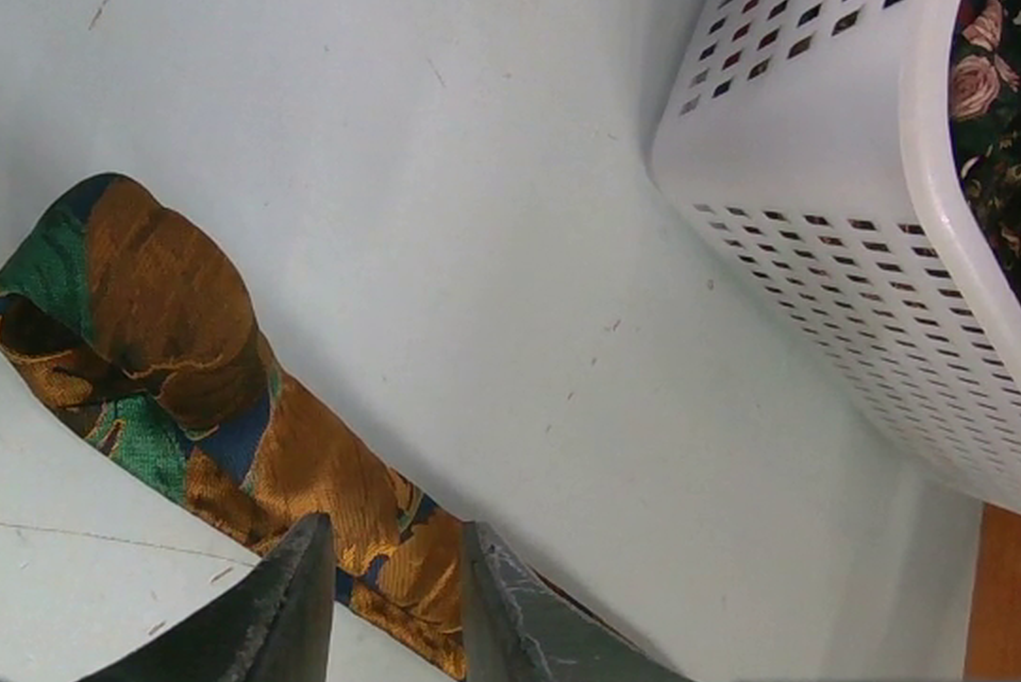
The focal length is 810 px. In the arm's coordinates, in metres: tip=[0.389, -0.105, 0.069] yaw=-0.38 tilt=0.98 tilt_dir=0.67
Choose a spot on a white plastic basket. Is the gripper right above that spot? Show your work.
White plastic basket: at (801, 163)
Spot straight below the gripper: (267, 503)
Error right in the image ≈ 0.131 m
Error up in the image ≈ 0.087 m
Image right, in the arm's axes = (cos(yaw), sin(yaw)) = (cos(-0.38), sin(-0.38)) = (0.929, -0.371)
Image up, in the arm's axes = (-sin(yaw), cos(yaw)) = (0.371, 0.929)
Move = error right × image right + error up × image up = 0.131 × (0.929, -0.371) + 0.087 × (0.371, 0.929) = (0.154, 0.032) m
Target = tip + move = (0.389, -0.105) + (0.154, 0.032) = (0.543, -0.073) m
Distance to move = √(0.154² + 0.032²) = 0.157 m
Lined up (within 0.02 m)? 0.157 ≥ 0.02, so no
